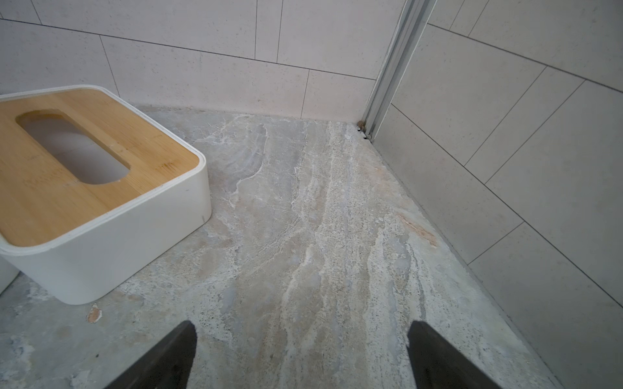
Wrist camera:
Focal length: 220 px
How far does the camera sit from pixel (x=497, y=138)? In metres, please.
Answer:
0.26 metres
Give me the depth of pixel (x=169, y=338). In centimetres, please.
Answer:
8 centimetres
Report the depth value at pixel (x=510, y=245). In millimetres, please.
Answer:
255 millimetres
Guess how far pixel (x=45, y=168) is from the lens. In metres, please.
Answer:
0.16 metres
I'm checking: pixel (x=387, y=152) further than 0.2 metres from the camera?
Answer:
Yes
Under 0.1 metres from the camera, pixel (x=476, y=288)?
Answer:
No
